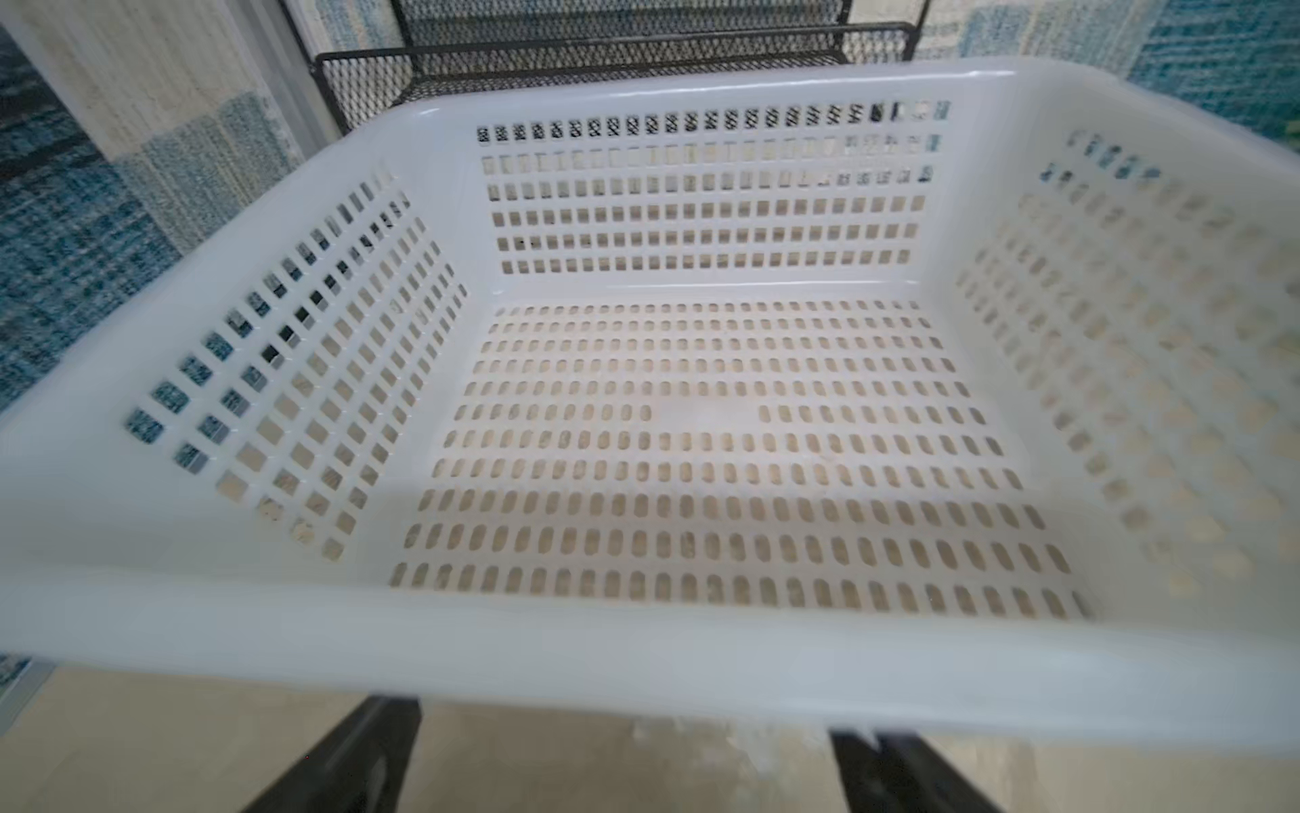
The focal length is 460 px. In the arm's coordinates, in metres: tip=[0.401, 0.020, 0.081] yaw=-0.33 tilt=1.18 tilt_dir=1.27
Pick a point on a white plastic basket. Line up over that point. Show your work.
White plastic basket: at (778, 393)
Where the gripper would land: (637, 715)
Error right in the picture: about 0.073 m
Error up in the picture: about 0.124 m
Picture right, in the arm's axes = (cos(yaw), sin(yaw)) = (cos(-0.33), sin(-0.33)) = (0.946, -0.324)
Picture up, in the arm's axes = (-sin(yaw), cos(yaw)) = (0.324, 0.946)
Move = error right * picture right + error up * picture up = 0.073 * (0.946, -0.324) + 0.124 * (0.324, 0.946) = (0.109, 0.094) m
Target = tip + move = (0.401, 0.020) + (0.109, 0.094) = (0.510, 0.114) m
Distance to move = sqrt(0.109^2 + 0.094^2) = 0.144 m
Already lined up (within 0.02 m)? 0.144 >= 0.02, so no
